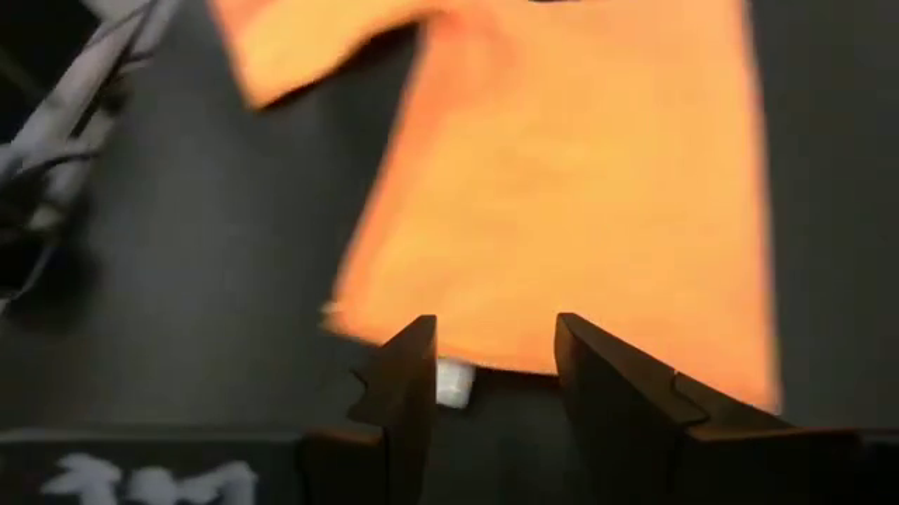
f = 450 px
In the left-right direction, the white tag is displaced from the claw by 0.4 in to the left.
The forward offset of the white tag from the gripper's fingertips along the gripper's pointing direction is 2.0 in.
